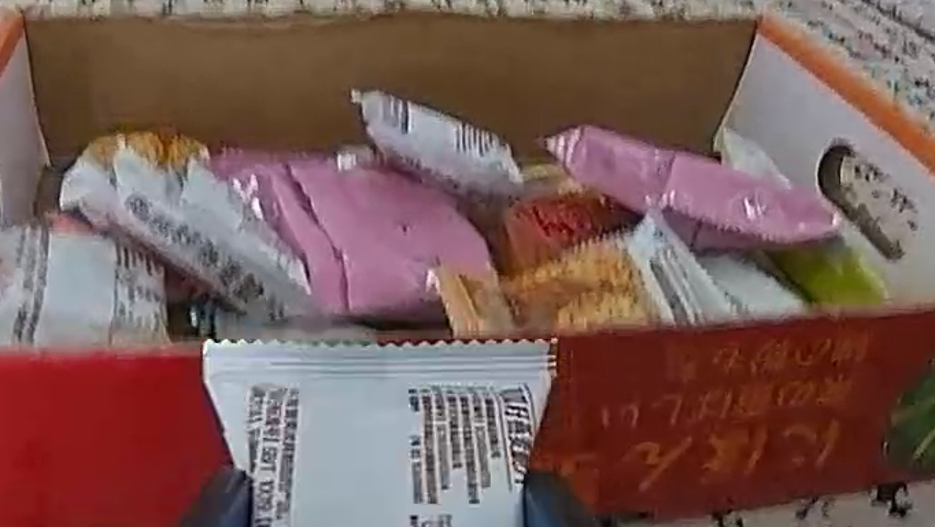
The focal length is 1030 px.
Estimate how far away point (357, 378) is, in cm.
13.4
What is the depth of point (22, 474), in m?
0.216
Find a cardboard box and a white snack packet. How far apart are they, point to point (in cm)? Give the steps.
Cardboard box: at (4, 453), depth ≈ 21.2 cm
White snack packet: at (416, 137), depth ≈ 33.8 cm
Gap in the image plane ≈ 12.4 cm
Depth gap = 33.8 - 21.2 = 12.6 cm
Total distance = √(gap in the image plane² + depth gap²) = √(12.4² + 12.6²) = 17.7 cm
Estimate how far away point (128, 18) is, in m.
0.393
